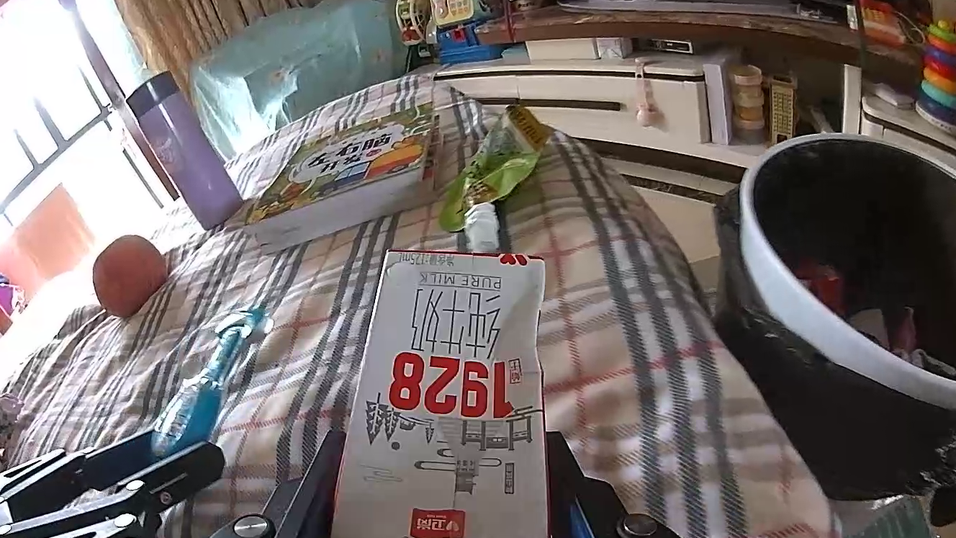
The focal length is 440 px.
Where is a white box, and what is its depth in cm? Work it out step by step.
Pixel: (445, 454)
Edge pixels: (352, 409), (543, 416)
Span in pixels = √((543 - 352)² + (416 - 409)²) = 191 px
Physical span ≈ 4.6 cm
Distance from the camera = focal length × physical span / span in pixels = 440 × 4.6 / 191 = 10.6 cm
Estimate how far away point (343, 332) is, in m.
0.237
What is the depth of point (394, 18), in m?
1.434
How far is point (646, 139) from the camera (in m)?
1.018
